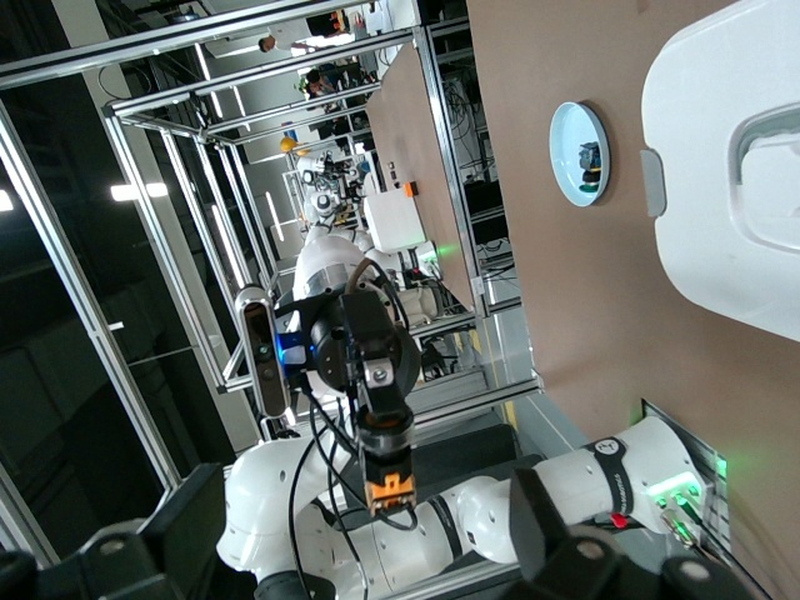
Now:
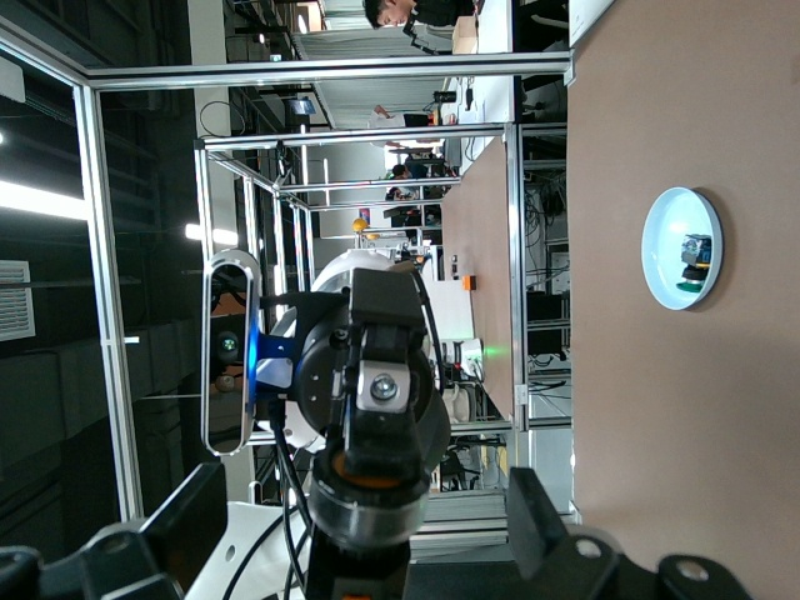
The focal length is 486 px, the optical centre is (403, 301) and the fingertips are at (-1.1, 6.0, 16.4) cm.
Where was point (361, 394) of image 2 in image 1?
[369, 380]
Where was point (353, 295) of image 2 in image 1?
[351, 321]
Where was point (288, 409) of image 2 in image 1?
[309, 377]
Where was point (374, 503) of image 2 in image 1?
[389, 433]
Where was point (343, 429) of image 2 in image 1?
[363, 398]
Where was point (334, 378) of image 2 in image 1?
[346, 365]
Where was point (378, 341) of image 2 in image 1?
[370, 348]
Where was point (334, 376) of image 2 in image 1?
[346, 365]
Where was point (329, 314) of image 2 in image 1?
[324, 311]
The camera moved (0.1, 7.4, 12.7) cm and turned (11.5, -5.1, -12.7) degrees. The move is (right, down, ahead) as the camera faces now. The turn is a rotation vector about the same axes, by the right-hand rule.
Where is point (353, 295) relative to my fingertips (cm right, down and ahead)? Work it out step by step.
Same point in image 1: (351, 321)
Lens distortion: small
With the camera's turn undone = (351, 321) rotated by (-11.5, 5.1, 12.7) degrees = (379, 412)
Parallax in y = 412 − 295 = 117 px
Pixels from centre = 412 − 301 = 111 px
Depth = (focal length × move down − pixels from centre × move ahead) / parallax = (486 × 7.4 − 111 × 12.7) / 117 = (3596.4 − 1409.7) / 117 = 2186.7 / 117 = 18.7 cm
Right of the camera = (x − centre x) × depth / focal length = (353 − 403) × 18.7 / 486 = -1.9 cm
Down from the camera = (y − centre y) × depth / focal length = (295 − 301) × 18.7 / 486 = -0.2 cm
Offset = (right, down, depth) − fingertips = (-1.9, -0.2, 18.7) − (-1.1, 6.0, 16.4) = (-0.8, -6.2, 2.3) cm
Between the fingers? no
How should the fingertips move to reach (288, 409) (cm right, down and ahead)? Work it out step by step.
Same point in image 1: (309, 377)
Lens distortion: small
With the camera's turn undone = (309, 377) rotated by (-11.5, 5.1, 12.7) degrees = (324, 460)
Parallax in y = 460 − 409 = 51 px
Pixels from centre = 460 − 301 = 159 px
Depth = (focal length × move down − pixels from centre × move ahead) / parallax = (486 × 7.4 − 159 × 12.7) / 51 = (3596.4 − 2019.3) / 51 = 1577.1 / 51 = 30.9 cm
Right of the camera = (x − centre x) × depth / focal length = (288 − 403) × 30.9 / 486 = -7.3 cm
Down from the camera = (y − centre y) × depth / focal length = (409 − 301) × 30.9 / 486 = 6.9 cm
Offset = (right, down, depth) − fingertips = (-7.3, 6.9, 30.9) − (-1.1, 6.0, 16.4) = (-6.2, 0.9, 14.5) cm
Between the fingers? no
